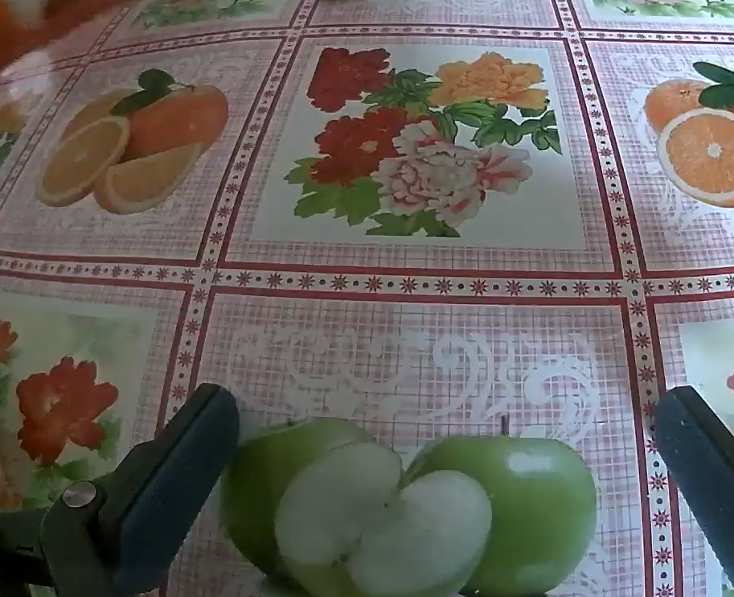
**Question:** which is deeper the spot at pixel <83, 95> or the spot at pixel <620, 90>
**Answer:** The spot at pixel <83, 95>

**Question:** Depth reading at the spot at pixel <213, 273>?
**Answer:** Around 0.139 metres

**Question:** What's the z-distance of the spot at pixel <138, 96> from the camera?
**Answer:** Around 0.185 metres

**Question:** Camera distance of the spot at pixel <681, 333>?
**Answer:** Around 0.108 metres

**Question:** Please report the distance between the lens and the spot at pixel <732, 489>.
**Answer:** Around 0.062 metres

